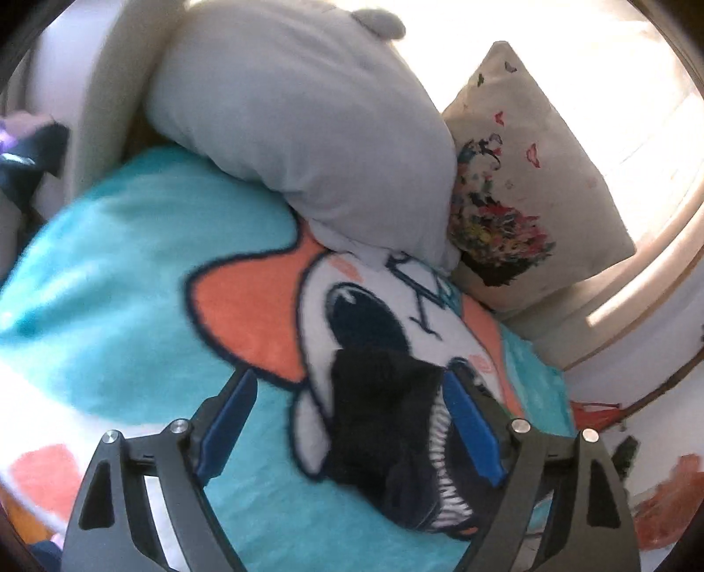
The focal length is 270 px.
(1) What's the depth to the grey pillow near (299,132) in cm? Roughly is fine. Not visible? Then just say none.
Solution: approximately 19 centimeters
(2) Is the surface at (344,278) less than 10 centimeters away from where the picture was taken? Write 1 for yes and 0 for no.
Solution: 0
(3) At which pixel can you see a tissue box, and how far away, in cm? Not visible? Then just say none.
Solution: none
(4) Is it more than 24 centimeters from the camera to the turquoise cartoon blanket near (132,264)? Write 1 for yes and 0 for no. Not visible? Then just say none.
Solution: 0
